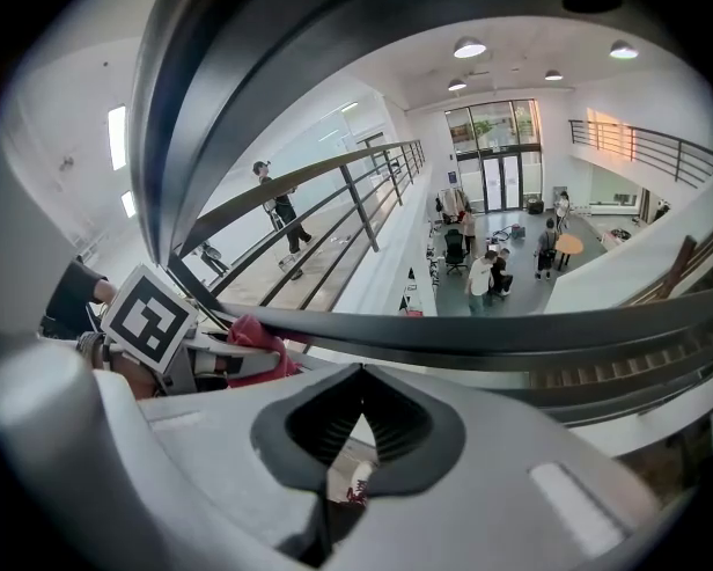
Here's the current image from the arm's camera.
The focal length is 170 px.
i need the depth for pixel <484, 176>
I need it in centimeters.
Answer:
approx. 516.3 cm
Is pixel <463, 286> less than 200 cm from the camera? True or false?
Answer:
false
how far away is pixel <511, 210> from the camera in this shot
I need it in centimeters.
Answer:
approx. 552.7 cm
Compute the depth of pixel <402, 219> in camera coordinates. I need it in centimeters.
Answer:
approx. 198.6 cm
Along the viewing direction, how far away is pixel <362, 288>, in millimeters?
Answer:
approx. 1301 mm
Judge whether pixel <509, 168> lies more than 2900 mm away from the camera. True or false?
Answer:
true
